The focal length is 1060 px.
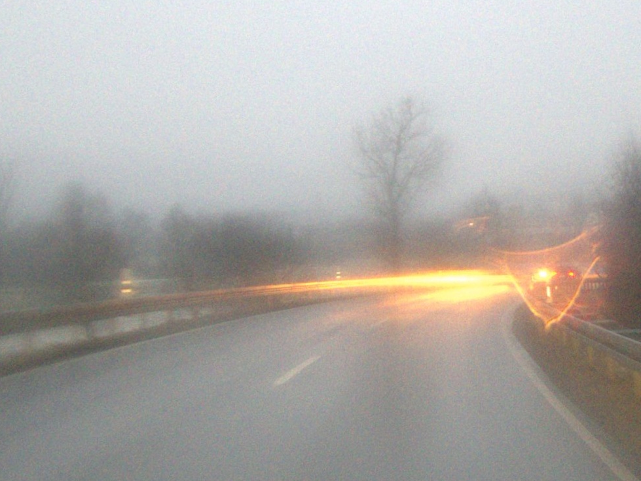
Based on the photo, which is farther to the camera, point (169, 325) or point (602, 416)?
point (169, 325)

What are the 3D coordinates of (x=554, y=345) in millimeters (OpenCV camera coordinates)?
(4544, 1949, 20262)

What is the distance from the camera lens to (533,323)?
20157 millimetres

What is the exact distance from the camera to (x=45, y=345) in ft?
60.4

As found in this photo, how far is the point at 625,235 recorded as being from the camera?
30652 mm

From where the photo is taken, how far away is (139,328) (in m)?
22.5

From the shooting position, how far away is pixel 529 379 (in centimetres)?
1451

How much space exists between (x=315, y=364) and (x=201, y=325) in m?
11.0

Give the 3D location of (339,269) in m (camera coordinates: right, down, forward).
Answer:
(0.81, 1.16, 44.34)

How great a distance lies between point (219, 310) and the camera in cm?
2843

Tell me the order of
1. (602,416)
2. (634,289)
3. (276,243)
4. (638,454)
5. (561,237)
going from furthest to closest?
(276,243) → (634,289) → (561,237) → (602,416) → (638,454)

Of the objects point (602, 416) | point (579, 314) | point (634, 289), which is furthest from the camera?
point (634, 289)

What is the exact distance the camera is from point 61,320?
1671cm

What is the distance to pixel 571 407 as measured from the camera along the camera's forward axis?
11.2 m

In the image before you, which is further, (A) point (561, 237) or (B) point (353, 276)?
(B) point (353, 276)

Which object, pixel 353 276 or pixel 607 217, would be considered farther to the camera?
pixel 353 276

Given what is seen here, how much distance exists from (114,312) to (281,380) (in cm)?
793

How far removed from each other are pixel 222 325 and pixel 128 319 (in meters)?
4.38

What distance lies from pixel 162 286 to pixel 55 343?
269cm

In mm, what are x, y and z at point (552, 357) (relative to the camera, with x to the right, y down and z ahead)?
(3999, 1918, 17992)

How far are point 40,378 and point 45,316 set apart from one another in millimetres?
1965

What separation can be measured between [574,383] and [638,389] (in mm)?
1018

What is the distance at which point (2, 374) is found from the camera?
48.5 feet
